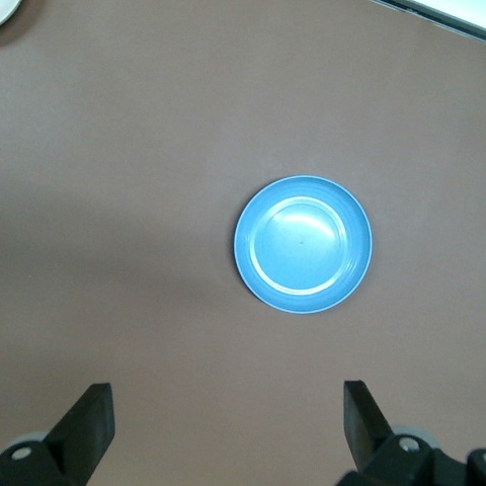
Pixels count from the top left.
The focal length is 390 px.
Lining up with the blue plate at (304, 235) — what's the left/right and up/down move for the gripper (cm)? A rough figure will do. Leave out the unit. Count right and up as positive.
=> +9, +3
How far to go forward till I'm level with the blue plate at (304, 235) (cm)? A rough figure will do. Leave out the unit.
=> 41
